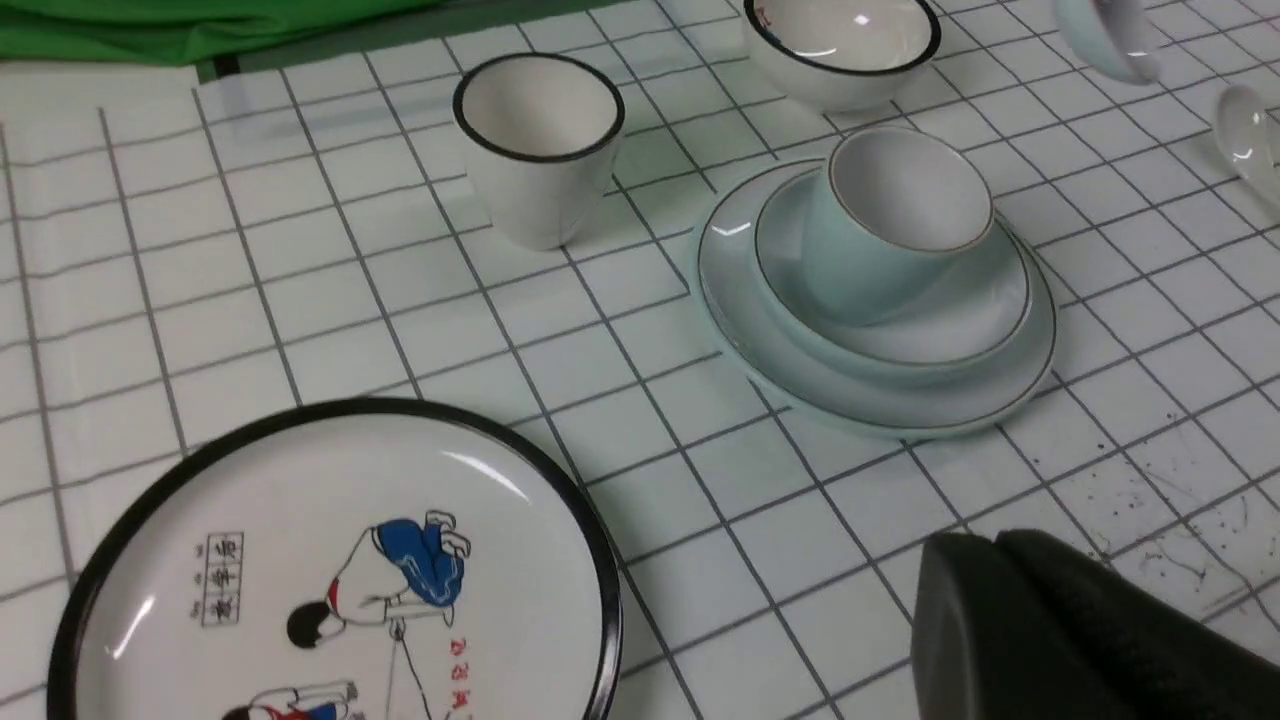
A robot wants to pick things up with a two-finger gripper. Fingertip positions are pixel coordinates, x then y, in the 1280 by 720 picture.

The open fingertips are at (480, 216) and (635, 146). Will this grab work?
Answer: Yes

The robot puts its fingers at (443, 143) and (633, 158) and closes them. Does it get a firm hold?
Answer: Yes

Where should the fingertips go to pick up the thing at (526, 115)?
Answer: [[441, 151], [633, 160]]

